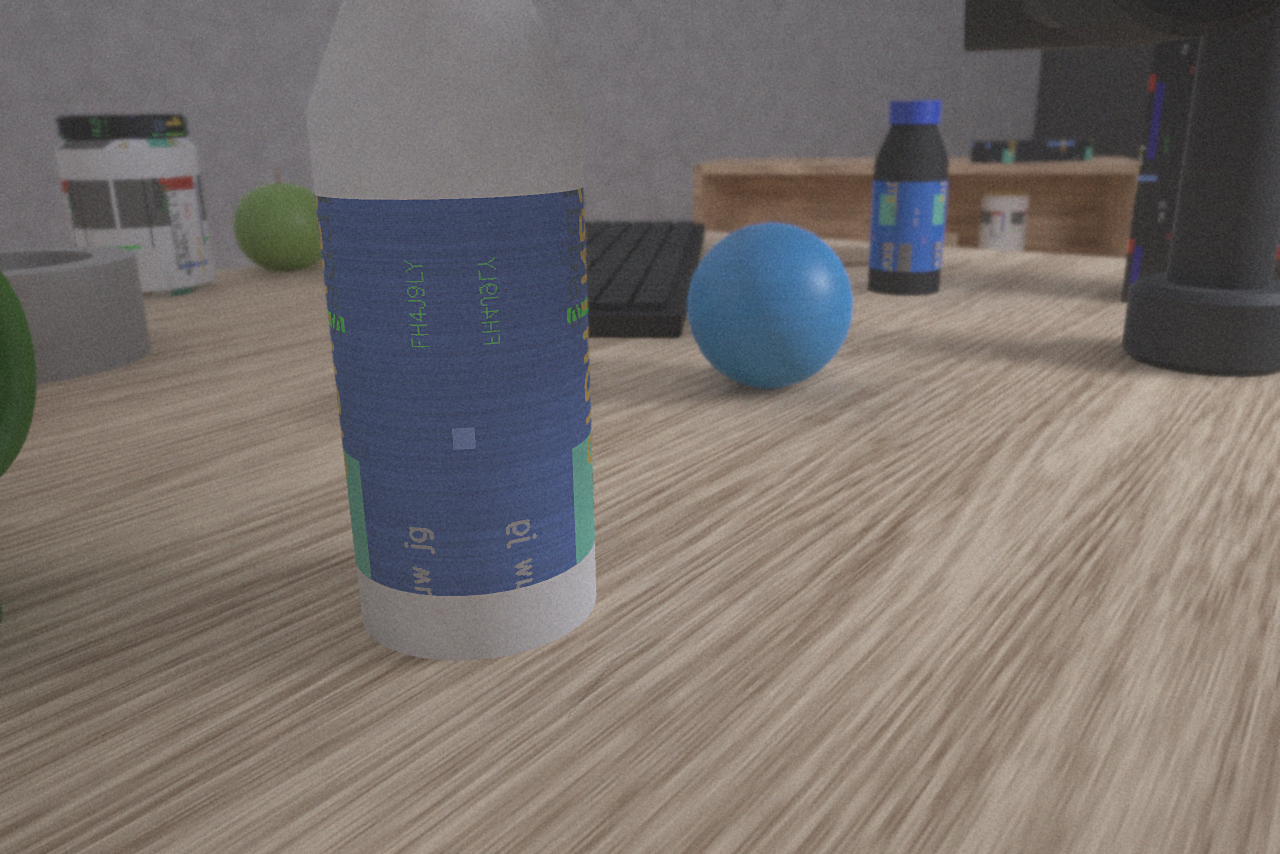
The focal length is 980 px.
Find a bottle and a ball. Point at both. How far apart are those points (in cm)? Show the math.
Bottle: pixel (909, 203), depth ~ 59.0 cm
Ball: pixel (770, 305), depth ~ 36.8 cm
Offset in the image plane ~ 14.4 cm
Depth offset = 59.0 - 36.8 = 22.2 cm
Straight-line distance = sqrt(offset in the image plane**2 + depth offset**2) = sqrt(14.4**2 + 22.2**2) = 26.5 cm
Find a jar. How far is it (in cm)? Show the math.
Pixel: (138, 196)
Edge pixels: (120, 114), (147, 298)
Span in pixels = sqrt((147 - 120)**2 + (298 - 114)**2) = 186 px
Real span ~ 11.3 cm
Depth = focal length * real span / span in pixels = 980 * 11.3 / 186 = 59.5 cm
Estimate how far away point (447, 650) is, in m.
0.205
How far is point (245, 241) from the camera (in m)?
0.712
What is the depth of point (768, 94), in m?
3.575
